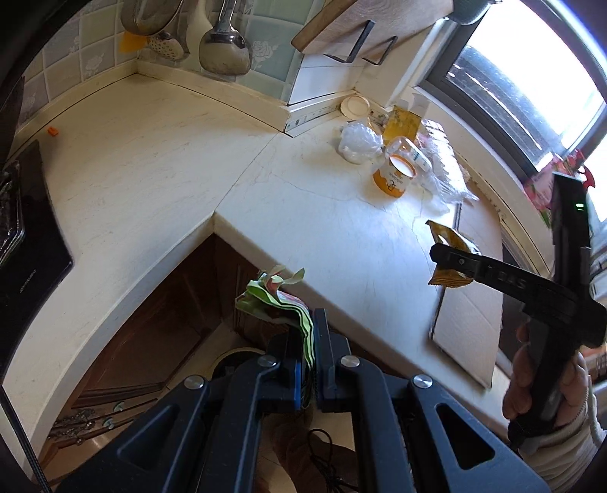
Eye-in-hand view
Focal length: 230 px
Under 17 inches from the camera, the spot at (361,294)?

Yes.

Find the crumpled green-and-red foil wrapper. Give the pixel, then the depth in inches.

(279,303), 3.7 inches

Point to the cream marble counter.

(326,212)

